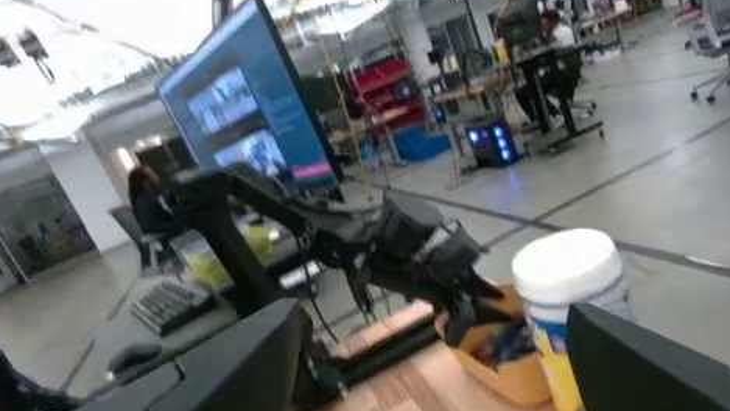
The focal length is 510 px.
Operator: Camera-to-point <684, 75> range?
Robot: Roughly 5.42 metres.
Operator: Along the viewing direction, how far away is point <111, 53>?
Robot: The camera is 4.79 metres from point <111, 53>.
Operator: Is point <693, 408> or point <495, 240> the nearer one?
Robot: It looks like point <693, 408> is nearer.
